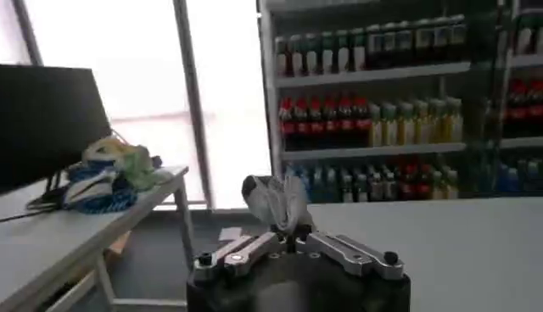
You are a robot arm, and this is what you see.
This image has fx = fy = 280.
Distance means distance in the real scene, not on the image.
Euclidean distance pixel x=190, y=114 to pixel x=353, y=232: 5.8 feet
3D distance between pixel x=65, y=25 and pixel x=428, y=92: 8.2 feet
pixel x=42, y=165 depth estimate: 2.7 feet
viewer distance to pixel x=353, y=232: 1.8 feet
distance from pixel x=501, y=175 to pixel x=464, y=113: 1.2 feet
